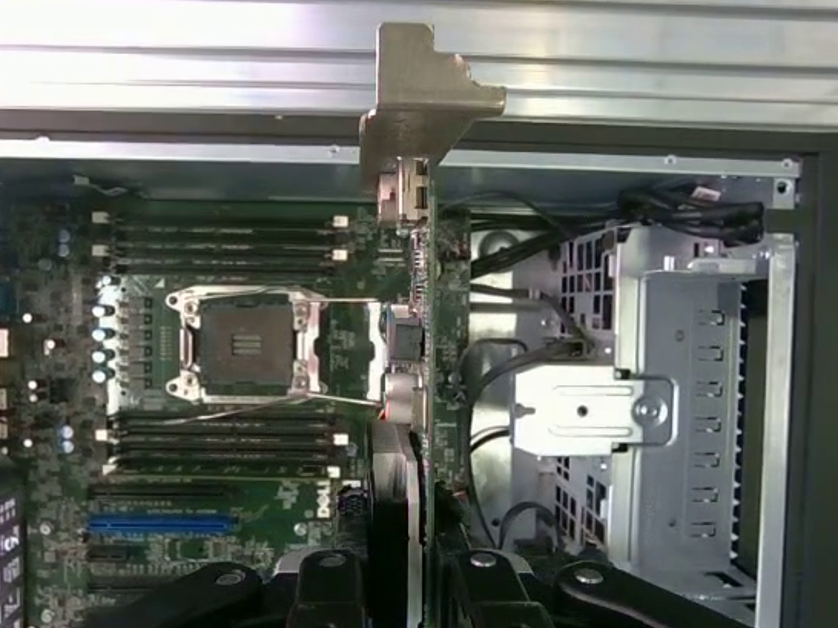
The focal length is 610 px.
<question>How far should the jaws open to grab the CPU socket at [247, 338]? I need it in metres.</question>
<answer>0.085</answer>
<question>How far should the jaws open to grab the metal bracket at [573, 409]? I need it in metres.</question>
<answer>0.047</answer>
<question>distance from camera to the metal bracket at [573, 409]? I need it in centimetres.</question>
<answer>31.5</answer>
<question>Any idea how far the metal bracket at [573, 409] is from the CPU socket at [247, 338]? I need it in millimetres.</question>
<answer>201</answer>
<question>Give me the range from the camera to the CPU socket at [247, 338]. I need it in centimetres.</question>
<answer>38.6</answer>
